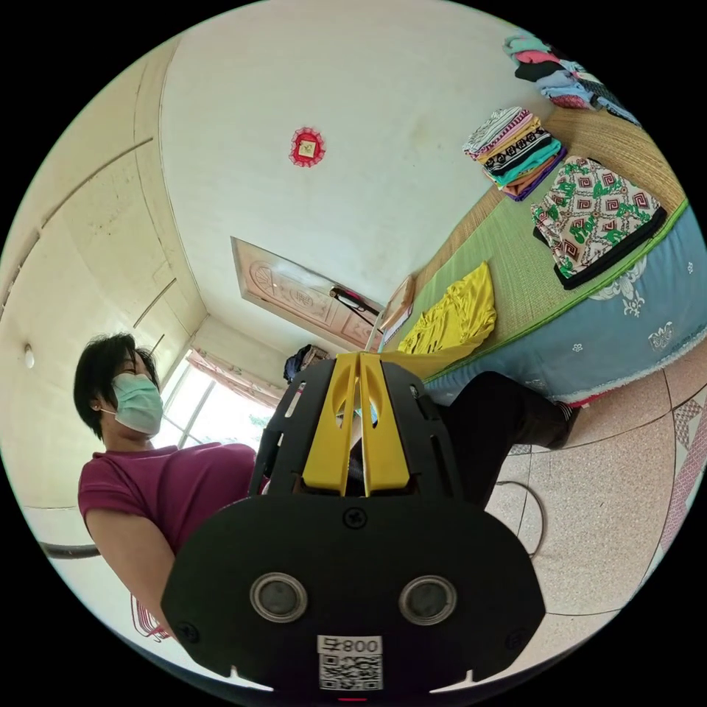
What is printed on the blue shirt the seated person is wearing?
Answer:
The shirt is maroon, not blue, and no print is visible.
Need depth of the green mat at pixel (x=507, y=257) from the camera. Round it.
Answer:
Around 22 inches
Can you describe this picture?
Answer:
A fisheye view past a black and yellow gripper shows a masked person sitting in a room beside a bed with folded clothes and a crumpled yellow cloth on it.
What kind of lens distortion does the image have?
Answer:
Strong circular fisheye distortion with black corners.
